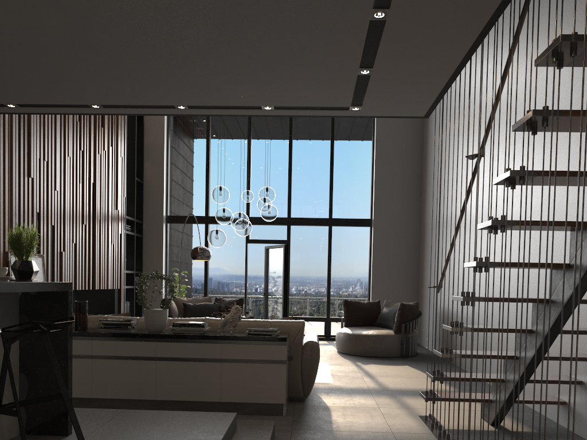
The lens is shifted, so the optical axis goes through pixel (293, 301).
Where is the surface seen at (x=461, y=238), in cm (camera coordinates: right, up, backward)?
(246, 93, -735)

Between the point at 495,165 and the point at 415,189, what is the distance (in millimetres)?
4119

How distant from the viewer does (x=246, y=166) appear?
10.5 m

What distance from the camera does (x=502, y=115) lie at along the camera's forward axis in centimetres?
583

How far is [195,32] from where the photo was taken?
9.77ft

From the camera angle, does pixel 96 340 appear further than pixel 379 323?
No

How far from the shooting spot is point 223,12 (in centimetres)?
274

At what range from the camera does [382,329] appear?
850cm

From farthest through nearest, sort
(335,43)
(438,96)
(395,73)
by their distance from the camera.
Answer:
(438,96) → (395,73) → (335,43)

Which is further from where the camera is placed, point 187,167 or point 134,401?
point 187,167

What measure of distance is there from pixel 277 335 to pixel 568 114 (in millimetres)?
2862

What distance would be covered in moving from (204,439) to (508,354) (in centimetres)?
235

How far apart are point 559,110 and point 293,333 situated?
3.01m

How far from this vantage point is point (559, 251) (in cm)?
442

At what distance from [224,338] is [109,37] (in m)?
2.40

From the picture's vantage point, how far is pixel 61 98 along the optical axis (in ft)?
13.5

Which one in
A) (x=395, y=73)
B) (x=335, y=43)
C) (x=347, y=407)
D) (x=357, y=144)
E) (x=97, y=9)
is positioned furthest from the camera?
(x=357, y=144)

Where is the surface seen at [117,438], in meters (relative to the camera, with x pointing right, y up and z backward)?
(-1.03, -0.80, -2.94)

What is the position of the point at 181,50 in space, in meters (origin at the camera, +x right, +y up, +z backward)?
(-0.72, 1.61, -3.20)

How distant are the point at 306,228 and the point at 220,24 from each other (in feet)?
25.0

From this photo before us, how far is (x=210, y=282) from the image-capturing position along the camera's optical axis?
34.7ft

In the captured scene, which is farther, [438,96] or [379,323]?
[379,323]

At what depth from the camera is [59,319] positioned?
2.66m
